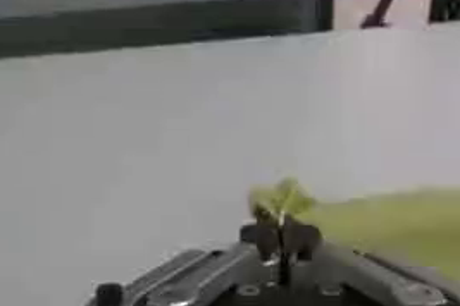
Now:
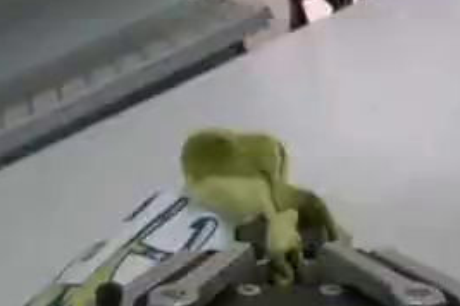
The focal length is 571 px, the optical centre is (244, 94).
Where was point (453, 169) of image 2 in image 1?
out of view
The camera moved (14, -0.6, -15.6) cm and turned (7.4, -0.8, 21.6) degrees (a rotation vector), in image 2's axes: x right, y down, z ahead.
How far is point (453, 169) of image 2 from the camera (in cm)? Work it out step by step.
In image 1: out of view, so can't triangulate
Depth by eye ≈ 32.6 cm
